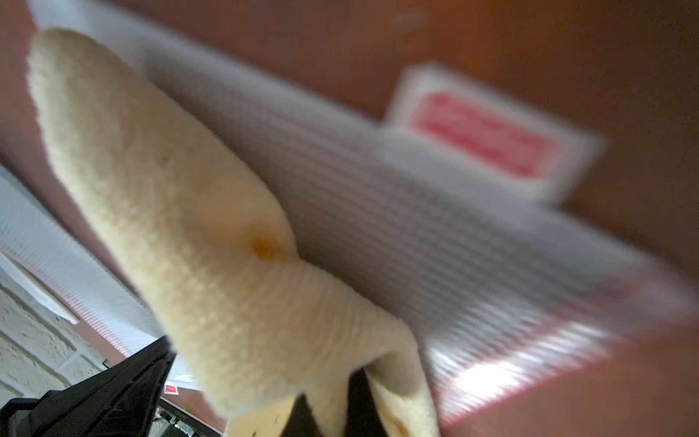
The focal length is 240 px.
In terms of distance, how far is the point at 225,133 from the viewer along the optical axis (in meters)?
0.07

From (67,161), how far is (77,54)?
0.03 m

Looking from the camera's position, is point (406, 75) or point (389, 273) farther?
point (389, 273)

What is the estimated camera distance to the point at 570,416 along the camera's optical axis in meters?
0.07

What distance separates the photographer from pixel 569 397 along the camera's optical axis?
0.234ft

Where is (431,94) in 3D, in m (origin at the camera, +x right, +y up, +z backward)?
(0.017, 0.021, -0.046)

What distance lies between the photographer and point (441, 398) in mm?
98

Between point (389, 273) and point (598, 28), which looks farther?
point (389, 273)

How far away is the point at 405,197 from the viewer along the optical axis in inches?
2.34

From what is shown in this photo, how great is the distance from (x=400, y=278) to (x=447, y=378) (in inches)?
1.85

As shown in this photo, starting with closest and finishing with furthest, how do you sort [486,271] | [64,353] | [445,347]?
[486,271] → [445,347] → [64,353]

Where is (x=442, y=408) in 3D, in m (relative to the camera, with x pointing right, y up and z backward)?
(0.043, -0.075, -0.101)

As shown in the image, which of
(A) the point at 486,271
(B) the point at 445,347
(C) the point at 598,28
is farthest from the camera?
(B) the point at 445,347

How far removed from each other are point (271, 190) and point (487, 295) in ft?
0.22

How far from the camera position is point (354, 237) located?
2.84 inches

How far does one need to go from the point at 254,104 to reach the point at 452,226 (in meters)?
0.06

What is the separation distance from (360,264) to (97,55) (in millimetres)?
88

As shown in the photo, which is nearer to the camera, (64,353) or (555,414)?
(555,414)

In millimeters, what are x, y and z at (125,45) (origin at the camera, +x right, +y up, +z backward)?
(-60, 44, -69)

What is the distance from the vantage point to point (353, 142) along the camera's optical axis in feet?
0.19

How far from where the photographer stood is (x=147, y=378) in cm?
19.7

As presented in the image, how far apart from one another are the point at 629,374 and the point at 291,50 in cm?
10.7

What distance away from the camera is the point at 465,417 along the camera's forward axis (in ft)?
0.32
